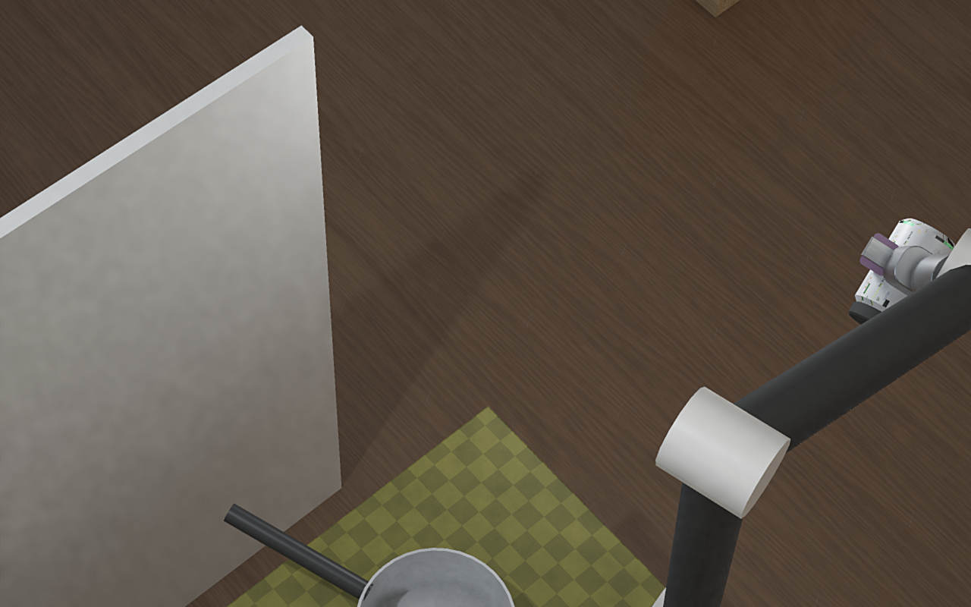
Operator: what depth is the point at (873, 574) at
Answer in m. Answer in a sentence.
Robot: I'd estimate 2.97 m.
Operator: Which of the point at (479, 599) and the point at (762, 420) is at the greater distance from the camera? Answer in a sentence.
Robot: The more distant is the point at (479, 599).
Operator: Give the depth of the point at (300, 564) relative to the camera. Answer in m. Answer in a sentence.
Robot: It's about 2.04 m away.
